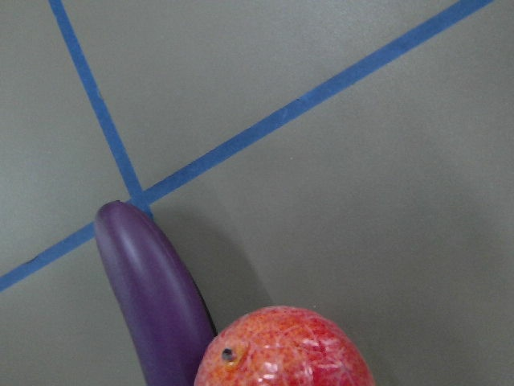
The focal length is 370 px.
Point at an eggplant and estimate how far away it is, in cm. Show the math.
Position in the image: (169, 322)
Opposite edges: (119, 305), (192, 278)
Span in pixels = √((192 - 119)² + (305 - 278)²) = 78 px
Real span ≈ 4.2 cm
Distance from the camera = focal length · real span / span in pixels = 370 · 4.2 / 78 = 19.9 cm
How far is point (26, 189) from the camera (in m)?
0.273
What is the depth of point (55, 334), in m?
0.251
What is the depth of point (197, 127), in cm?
23.9
